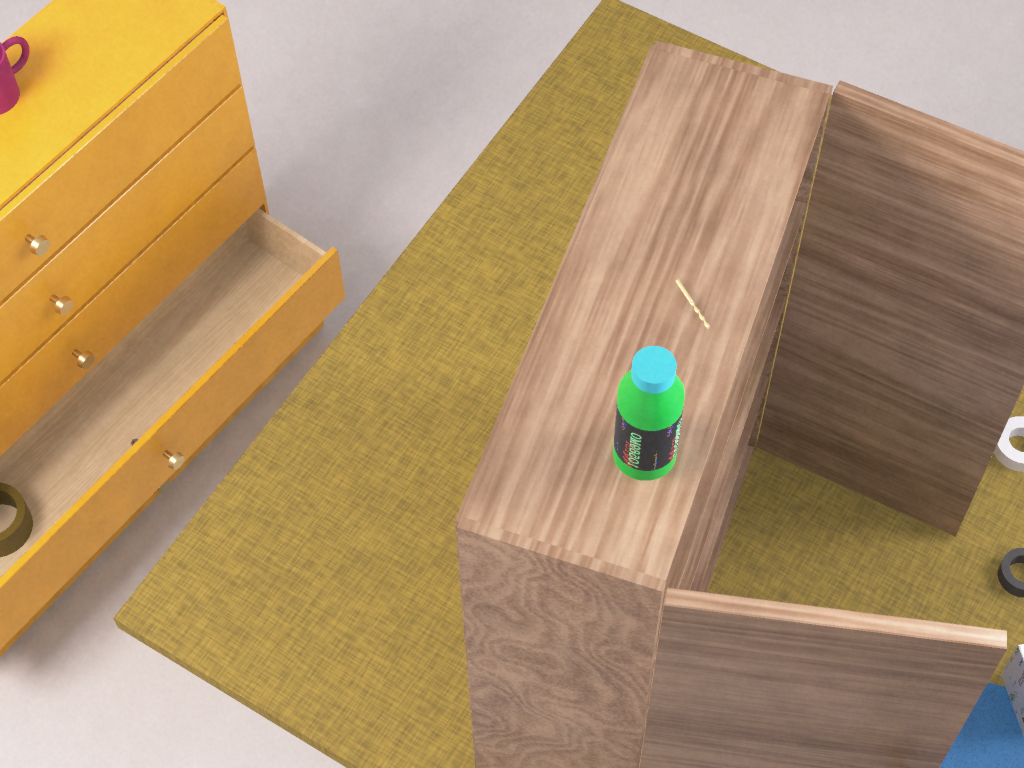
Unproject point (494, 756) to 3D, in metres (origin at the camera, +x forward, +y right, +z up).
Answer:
(1.685, -0.016, -0.349)

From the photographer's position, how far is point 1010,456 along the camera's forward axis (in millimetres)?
1991

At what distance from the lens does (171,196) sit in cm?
257.5

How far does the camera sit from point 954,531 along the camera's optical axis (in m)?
1.950

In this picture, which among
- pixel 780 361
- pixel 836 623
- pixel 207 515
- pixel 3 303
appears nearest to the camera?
pixel 836 623

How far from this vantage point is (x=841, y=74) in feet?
10.830

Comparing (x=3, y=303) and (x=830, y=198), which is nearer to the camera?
(x=830, y=198)

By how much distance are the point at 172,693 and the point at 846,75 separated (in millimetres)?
1638

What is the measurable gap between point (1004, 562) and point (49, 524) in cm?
142.5

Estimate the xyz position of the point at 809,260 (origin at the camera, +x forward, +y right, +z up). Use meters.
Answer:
(1.698, 0.281, 0.116)

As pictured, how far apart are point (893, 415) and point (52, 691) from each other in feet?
4.735

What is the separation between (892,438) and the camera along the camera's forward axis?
6.125 feet

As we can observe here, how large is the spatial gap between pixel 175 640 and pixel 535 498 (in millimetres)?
736

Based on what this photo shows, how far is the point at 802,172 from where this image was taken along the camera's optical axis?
1454 millimetres

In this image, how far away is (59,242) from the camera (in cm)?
241.1

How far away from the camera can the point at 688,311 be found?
1.386 metres

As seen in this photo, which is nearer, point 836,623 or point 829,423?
point 836,623
